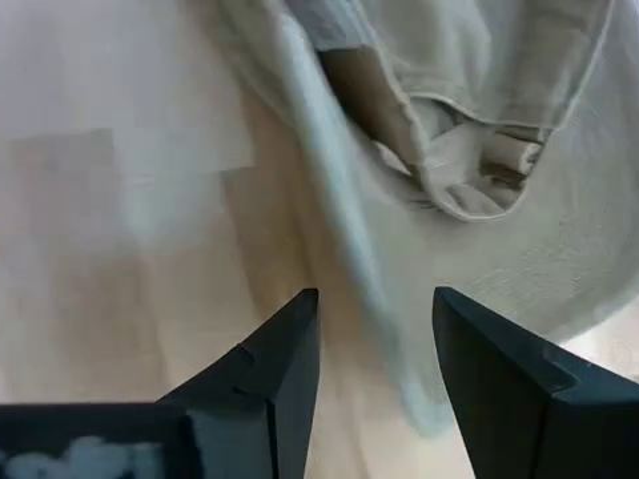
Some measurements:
Reading the image line by line, starting at the top like a page of text, which of the brim at (554, 264) or the tan hat at (474, 108) comes later?
The brim.
Where would you grab the tan hat at (474, 108), its right or left side, to pull it in toward the middle of the image?
Left.
Is the tan hat at (474, 108) most distant from the right or left edge of the photo?
Left.
